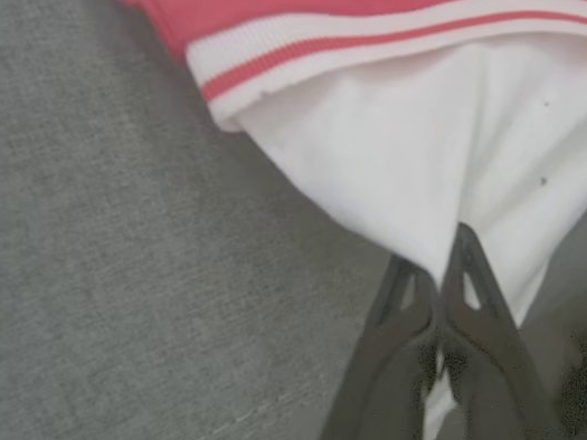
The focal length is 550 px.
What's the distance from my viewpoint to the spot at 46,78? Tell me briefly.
Around 15 cm.
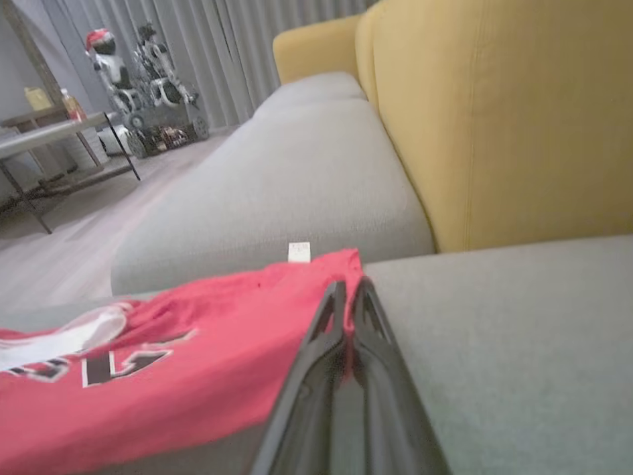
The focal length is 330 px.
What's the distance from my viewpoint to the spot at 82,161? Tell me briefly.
Around 309 cm.
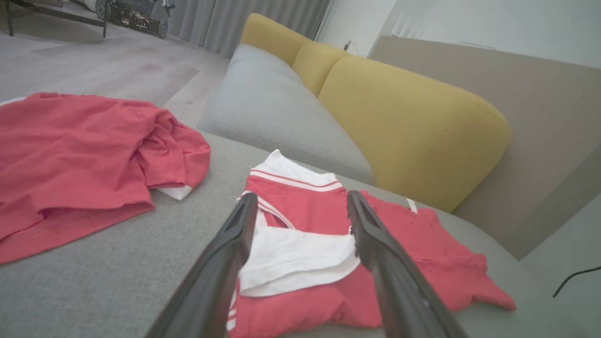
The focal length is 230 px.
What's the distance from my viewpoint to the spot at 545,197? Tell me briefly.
Around 63 cm.
